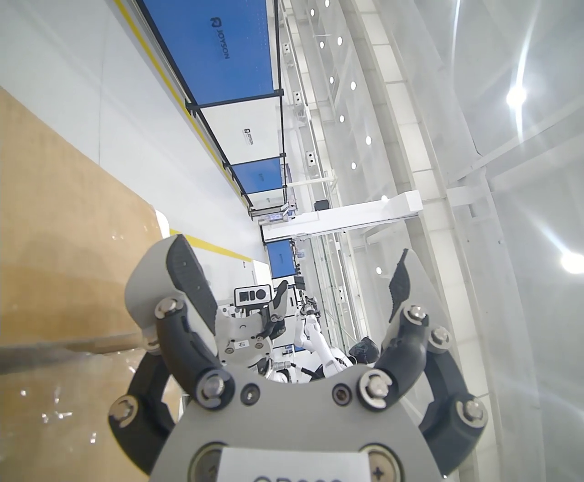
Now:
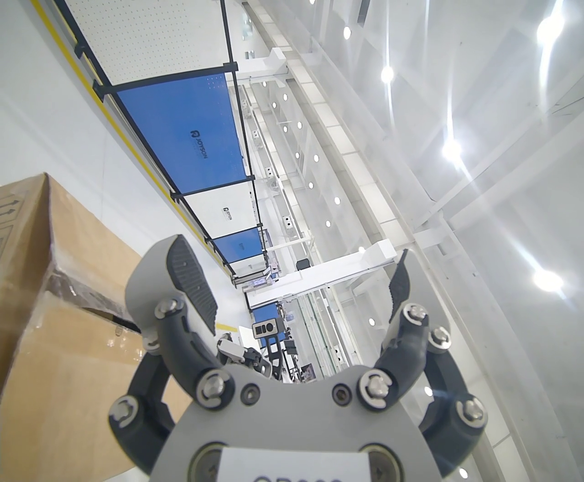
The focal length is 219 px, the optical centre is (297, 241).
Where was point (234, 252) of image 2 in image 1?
[253, 182]
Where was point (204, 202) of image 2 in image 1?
[223, 119]
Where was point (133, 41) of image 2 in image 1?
out of view
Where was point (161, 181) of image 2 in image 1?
[176, 87]
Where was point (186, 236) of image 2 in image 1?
[202, 158]
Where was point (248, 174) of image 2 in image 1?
[276, 88]
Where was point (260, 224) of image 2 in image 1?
[283, 154]
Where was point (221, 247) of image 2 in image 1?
[239, 175]
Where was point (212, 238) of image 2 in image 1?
[231, 164]
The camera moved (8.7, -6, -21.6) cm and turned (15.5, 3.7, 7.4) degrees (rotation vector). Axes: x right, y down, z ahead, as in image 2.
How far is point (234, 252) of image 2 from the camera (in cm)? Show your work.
Match in image 1: (253, 182)
Lens distortion: small
Corrected for the turn = (253, 182) rotated by (-15.5, -3.7, -7.4) degrees = (236, 249)
Parallax in y = 249 - 252 = -3 px, too small to triangulate
Depth by eye ≈ 485.9 cm
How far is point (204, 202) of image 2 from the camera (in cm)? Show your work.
Match in image 1: (223, 119)
Lens distortion: small
Corrected for the turn = (223, 119) rotated by (-15.5, -3.7, -7.4) degrees = (205, 196)
Parallax in y = 196 - 202 = -6 px, too small to triangulate
Depth by eye ≈ 322.7 cm
